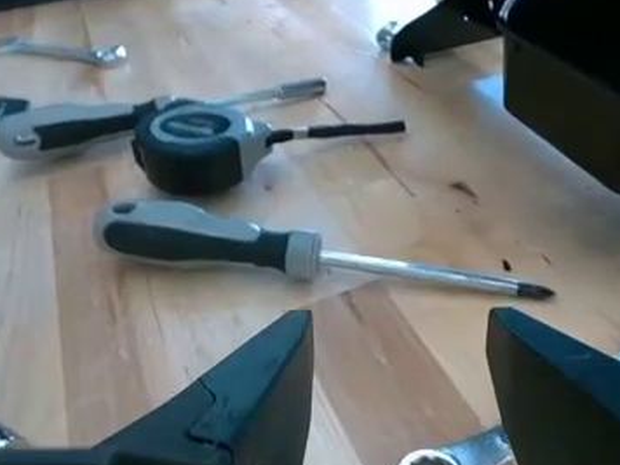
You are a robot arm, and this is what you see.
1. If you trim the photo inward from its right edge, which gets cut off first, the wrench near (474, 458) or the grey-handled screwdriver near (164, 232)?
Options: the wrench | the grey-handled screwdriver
the wrench
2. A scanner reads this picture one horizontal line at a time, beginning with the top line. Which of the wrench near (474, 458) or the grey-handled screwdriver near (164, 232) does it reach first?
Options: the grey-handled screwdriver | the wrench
the grey-handled screwdriver
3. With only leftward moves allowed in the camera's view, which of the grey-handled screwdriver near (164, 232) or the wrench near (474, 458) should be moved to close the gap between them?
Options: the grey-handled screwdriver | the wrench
the wrench
